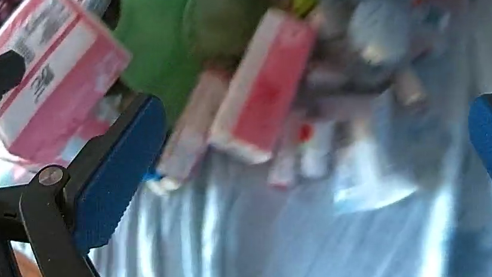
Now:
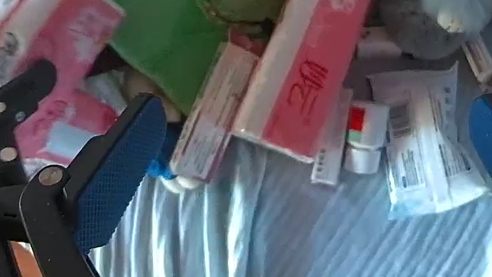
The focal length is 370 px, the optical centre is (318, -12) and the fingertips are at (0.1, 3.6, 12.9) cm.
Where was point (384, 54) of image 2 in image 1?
[330, 83]
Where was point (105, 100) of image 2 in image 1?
[105, 115]
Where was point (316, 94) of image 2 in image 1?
[273, 111]
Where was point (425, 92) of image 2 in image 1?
[363, 112]
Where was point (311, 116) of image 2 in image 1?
[270, 127]
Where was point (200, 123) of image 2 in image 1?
[184, 132]
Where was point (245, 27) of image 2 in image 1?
[219, 60]
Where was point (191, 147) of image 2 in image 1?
[176, 151]
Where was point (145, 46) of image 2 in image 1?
[141, 74]
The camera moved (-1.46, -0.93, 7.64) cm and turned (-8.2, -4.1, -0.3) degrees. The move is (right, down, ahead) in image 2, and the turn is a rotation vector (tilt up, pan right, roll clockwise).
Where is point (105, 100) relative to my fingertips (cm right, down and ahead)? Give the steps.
Same point in image 1: (105, 115)
Lens distortion: too large to triangulate
Estimated depth ~ 22.5 cm
Right of the camera ~ -15.4 cm
Down from the camera ~ 8.1 cm
Offset = (right, down, depth) - fingertips = (-15.4, 8.1, 22.5) - (0.1, 3.6, 12.9) = (-15.5, 4.5, 9.6) cm
Between the fingers? no
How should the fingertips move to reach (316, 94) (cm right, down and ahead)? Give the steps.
Same point in image 1: (273, 111)
Lens distortion: too large to triangulate
Estimated depth ~ 19.7 cm
Right of the camera ~ -0.1 cm
Down from the camera ~ 5.8 cm
Offset = (right, down, depth) - fingertips = (-0.1, 5.8, 19.7) - (0.1, 3.6, 12.9) = (-0.2, 2.2, 6.8) cm
Between the fingers? no
